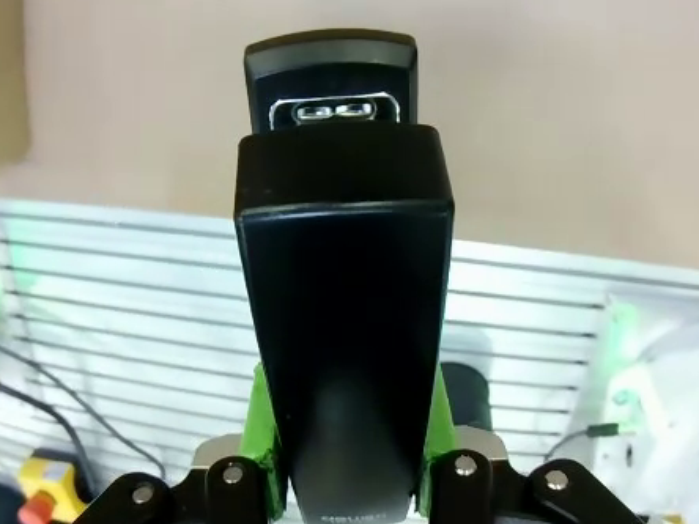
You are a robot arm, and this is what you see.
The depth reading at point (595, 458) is 52.0 centimeters.
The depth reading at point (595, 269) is 46.1 centimeters.
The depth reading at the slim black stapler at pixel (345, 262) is 8.7 centimeters.
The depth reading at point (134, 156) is 30.5 centimeters.
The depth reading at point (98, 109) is 29.4 centimeters.
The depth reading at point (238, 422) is 57.6 centimeters.
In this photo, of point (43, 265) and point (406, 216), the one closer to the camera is point (406, 216).
